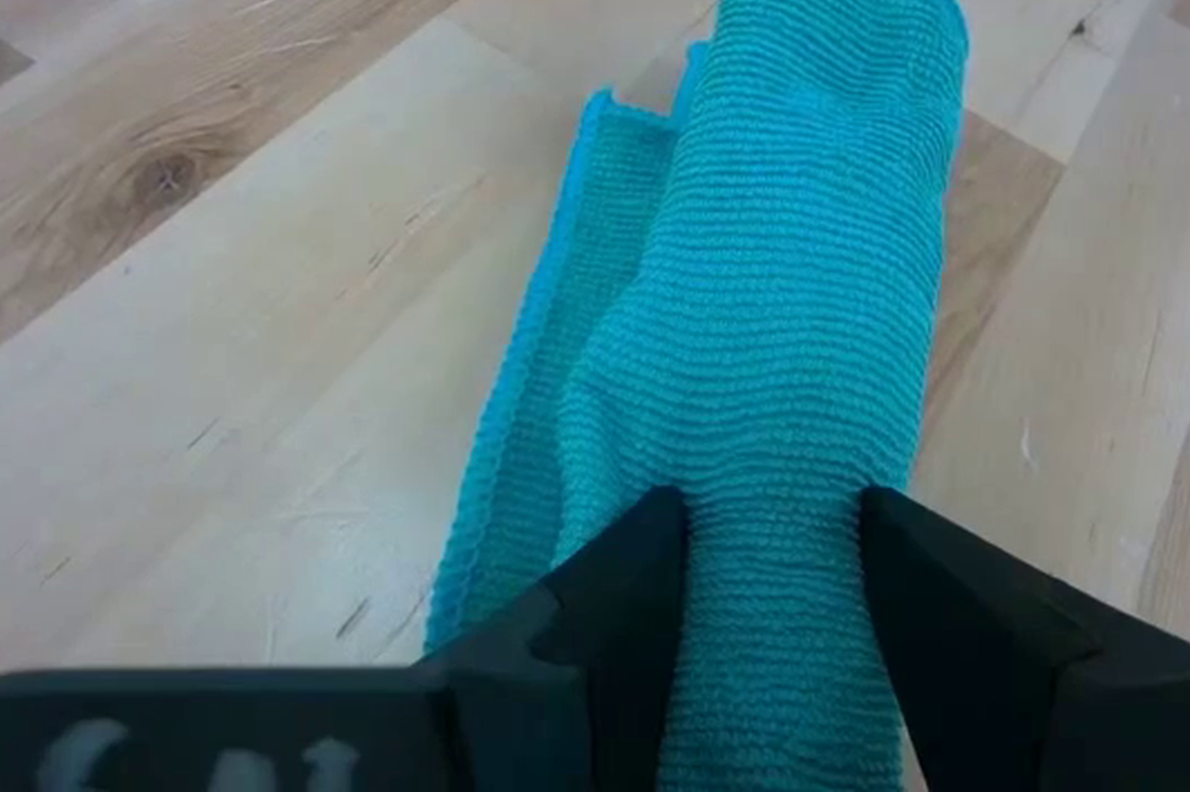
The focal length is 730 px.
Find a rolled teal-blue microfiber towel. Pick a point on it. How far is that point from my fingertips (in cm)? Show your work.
Where the fingertips would meet: pixel (764, 523), depth ≈ 11.0 cm
Rolled teal-blue microfiber towel: pixel (759, 323), depth ≈ 11.6 cm
Forward = object depth - fingertip depth = 11.6 - 11.0 = 0.6 cm
Right of the fingertips ≈ 0.0 cm
Down from the fingertips ≈ -3.1 cm
Distance = √(forward² + right² + down²) = √(0.6² + 0.0² + (-3.1)²) = 3.2 cm
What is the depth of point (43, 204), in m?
0.11
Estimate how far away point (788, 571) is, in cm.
10.6
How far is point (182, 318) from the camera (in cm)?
11.1
